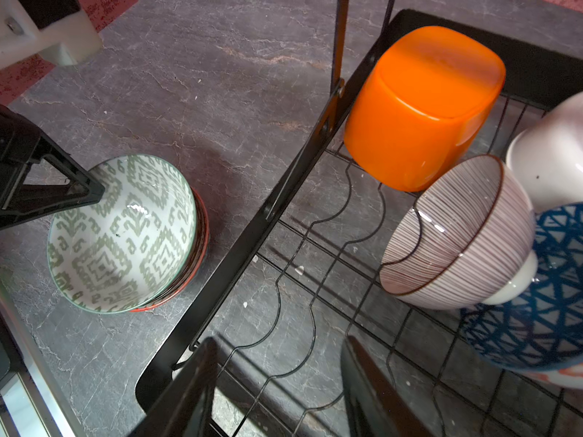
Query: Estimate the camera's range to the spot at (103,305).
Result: 170 millimeters
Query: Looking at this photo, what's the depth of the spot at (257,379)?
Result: 220 millimeters
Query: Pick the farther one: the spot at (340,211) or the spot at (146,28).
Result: the spot at (146,28)
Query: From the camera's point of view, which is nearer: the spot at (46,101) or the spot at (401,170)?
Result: the spot at (401,170)
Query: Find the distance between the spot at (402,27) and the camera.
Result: 268 millimeters
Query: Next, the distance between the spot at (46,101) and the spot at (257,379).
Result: 479 millimeters
